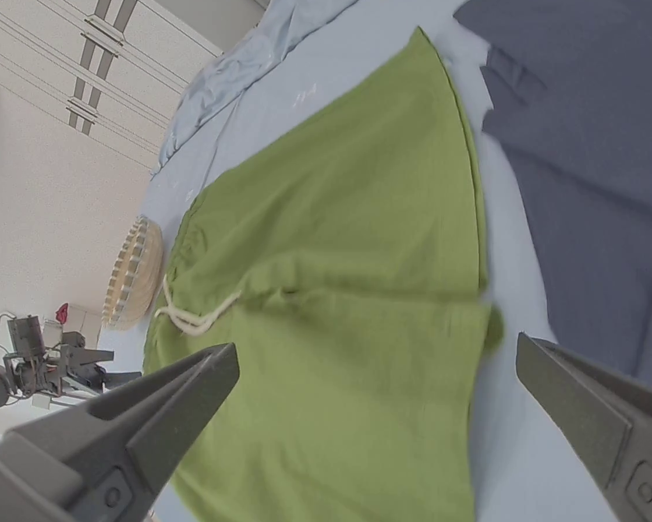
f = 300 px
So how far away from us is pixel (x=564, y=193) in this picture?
5 inches
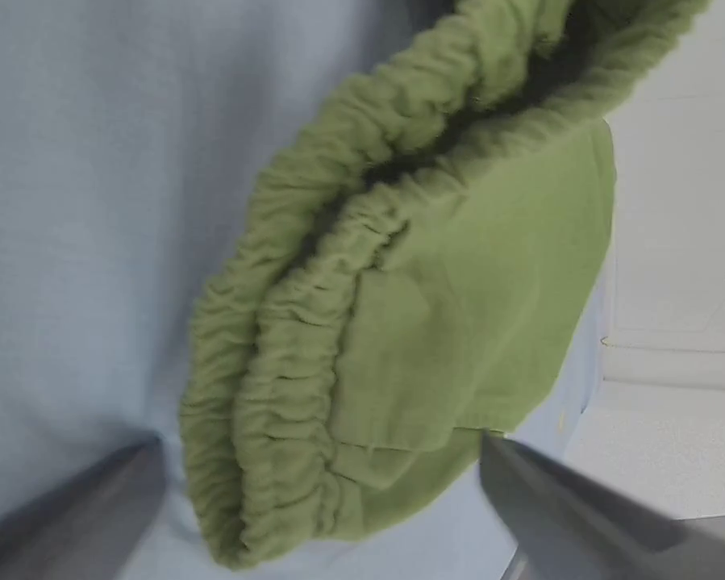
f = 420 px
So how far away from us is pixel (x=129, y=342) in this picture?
3 inches
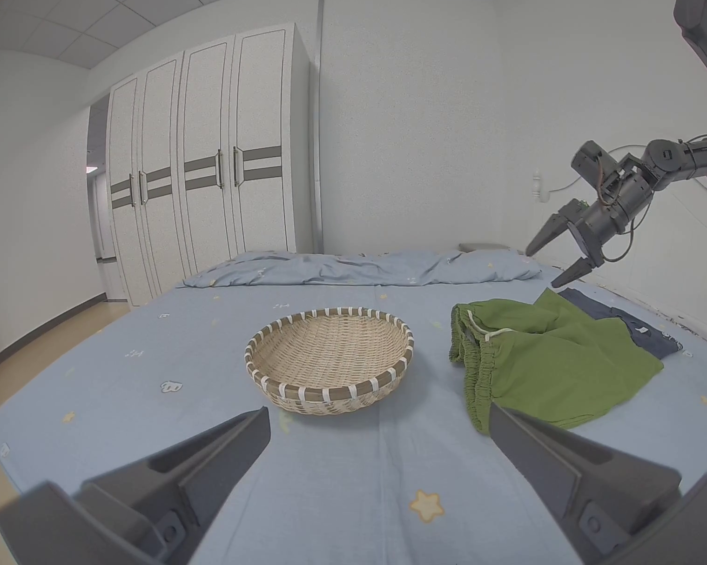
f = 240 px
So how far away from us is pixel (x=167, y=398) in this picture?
13 inches
